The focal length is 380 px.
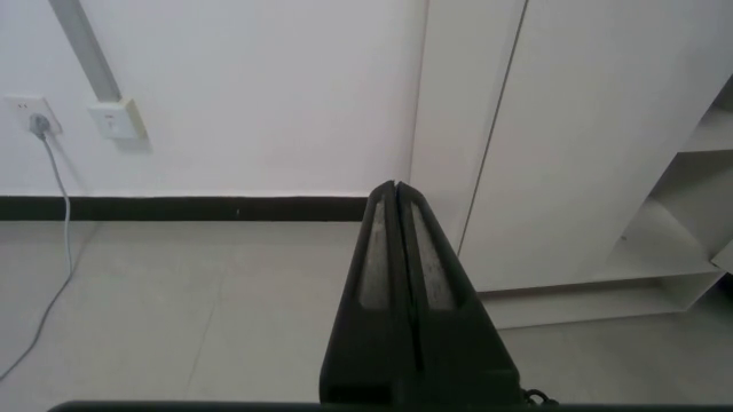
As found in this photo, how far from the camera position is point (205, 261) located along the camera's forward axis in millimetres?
628

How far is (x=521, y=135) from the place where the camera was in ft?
1.06

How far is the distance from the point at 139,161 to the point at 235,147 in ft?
0.55

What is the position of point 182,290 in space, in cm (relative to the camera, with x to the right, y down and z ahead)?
(-29.2, 12.6, 59.4)

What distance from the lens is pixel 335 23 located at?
1.596 feet

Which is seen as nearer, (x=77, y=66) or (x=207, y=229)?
(x=77, y=66)

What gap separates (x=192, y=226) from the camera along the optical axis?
67.2cm

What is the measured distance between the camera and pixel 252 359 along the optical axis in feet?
1.72

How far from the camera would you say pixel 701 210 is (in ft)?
1.76

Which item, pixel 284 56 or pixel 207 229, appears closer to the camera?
pixel 284 56

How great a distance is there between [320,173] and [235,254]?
200 mm

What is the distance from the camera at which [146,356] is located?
0.53 metres

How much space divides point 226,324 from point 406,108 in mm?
421

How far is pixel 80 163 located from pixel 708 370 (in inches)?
39.61

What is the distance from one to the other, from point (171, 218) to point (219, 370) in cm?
30.3

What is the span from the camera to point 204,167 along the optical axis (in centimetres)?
62.3

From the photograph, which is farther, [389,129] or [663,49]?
[389,129]

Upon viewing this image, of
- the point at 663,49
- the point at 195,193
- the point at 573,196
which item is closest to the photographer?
the point at 663,49

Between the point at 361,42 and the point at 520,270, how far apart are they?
0.36 m

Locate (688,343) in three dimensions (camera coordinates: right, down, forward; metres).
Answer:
(0.479, 0.197, 0.551)

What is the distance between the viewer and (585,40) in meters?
0.27

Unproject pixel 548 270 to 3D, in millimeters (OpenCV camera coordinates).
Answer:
(225, 74, 462)

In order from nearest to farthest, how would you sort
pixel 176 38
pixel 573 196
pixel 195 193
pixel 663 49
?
pixel 663 49 → pixel 573 196 → pixel 176 38 → pixel 195 193
